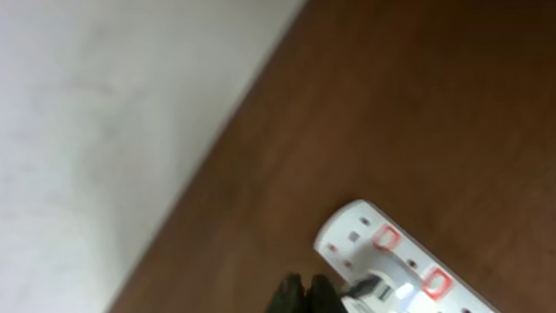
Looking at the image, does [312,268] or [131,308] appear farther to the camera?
[131,308]

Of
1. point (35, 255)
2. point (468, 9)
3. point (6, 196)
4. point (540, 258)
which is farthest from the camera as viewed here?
point (35, 255)

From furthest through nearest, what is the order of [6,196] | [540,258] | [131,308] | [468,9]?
[131,308], [6,196], [468,9], [540,258]

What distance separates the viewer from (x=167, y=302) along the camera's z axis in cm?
53.1

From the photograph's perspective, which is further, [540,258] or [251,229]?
[251,229]

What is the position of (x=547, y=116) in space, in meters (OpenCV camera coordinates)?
(0.224, -0.033, 0.321)

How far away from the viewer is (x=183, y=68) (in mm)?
442

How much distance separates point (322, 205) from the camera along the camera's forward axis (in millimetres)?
429

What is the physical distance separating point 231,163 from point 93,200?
15.7 centimetres

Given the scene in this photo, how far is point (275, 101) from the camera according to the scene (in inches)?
19.37

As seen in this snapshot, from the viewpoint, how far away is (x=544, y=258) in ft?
1.002

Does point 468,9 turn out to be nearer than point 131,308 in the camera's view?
Yes

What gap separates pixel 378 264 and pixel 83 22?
0.316 meters

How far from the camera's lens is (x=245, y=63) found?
491mm

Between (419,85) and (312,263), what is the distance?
8.25 inches

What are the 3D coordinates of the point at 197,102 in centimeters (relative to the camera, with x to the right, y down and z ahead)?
(-9.2, -6.2, 47.9)

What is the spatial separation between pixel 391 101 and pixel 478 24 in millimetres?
108

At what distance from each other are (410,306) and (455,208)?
93 millimetres

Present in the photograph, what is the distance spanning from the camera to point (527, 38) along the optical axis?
1.118 ft

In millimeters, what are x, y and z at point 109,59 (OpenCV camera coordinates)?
(-154, -89, 385)

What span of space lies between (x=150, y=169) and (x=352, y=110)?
0.245m

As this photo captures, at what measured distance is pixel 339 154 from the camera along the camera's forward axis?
0.428m

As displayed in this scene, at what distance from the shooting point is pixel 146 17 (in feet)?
1.257
